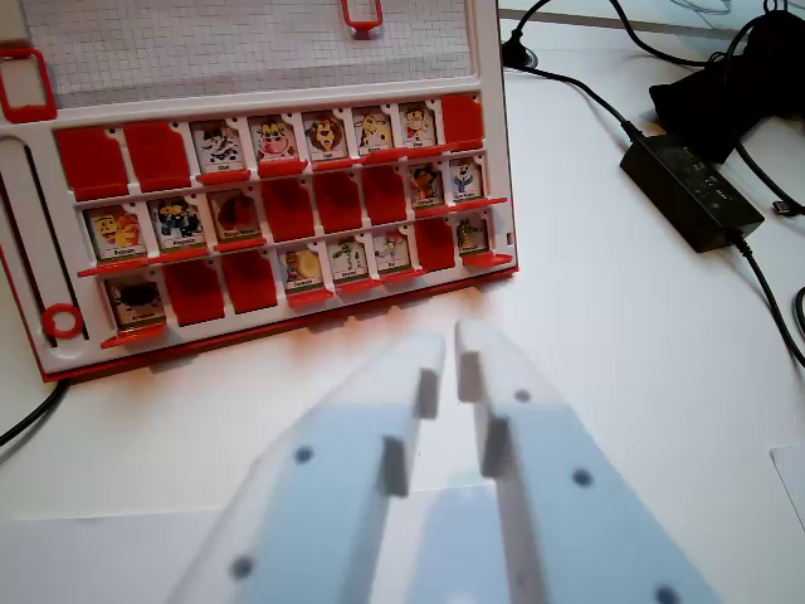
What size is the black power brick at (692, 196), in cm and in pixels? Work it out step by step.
Physical size ≈ 12.9 cm
Edge pixels: (632, 136), (735, 239)
Size in pixels = sqrt((735 - 632)^2 + (239 - 136)^2) = 146 px
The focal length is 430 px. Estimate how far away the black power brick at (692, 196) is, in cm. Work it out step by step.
Depth = focal length * physical size / size in pixels = 430 * 12.9 / 146 = 38.0 cm
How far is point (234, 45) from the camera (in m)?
0.246
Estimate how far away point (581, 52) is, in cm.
56.0
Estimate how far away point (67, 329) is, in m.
0.245
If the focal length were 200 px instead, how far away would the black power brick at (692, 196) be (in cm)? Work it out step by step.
Depth = focal length * physical size / size in pixels = 200 * 12.9 / 146 = 17.7 cm
